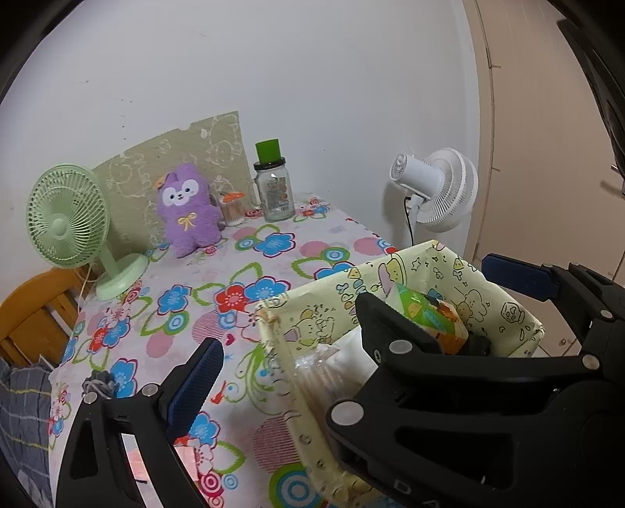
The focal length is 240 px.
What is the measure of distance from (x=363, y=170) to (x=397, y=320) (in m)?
0.750

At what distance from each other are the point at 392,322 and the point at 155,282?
492 millimetres

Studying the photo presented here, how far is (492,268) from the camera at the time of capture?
12.5cm

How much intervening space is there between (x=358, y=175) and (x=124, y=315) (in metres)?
0.746

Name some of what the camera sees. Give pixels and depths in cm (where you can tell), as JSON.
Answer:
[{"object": "small grey tuft", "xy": [100, 381]}, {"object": "pack", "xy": [430, 317], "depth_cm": 17.6}]

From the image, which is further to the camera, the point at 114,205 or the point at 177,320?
the point at 114,205

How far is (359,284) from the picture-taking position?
21.4 centimetres

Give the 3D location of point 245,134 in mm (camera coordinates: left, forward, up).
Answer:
(180, 529, 357)

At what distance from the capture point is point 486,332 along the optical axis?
0.587 ft

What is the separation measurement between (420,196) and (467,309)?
57.6cm

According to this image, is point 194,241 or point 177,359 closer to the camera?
point 177,359

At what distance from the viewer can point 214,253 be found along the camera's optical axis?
473 millimetres

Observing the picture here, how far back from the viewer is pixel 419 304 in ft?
0.602

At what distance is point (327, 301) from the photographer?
0.684 ft

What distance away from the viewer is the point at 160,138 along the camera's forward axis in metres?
0.435

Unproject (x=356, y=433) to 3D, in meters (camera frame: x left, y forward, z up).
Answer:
(-0.009, 0.042, -0.034)

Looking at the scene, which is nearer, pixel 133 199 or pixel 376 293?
pixel 376 293

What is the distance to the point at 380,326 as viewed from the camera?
83mm
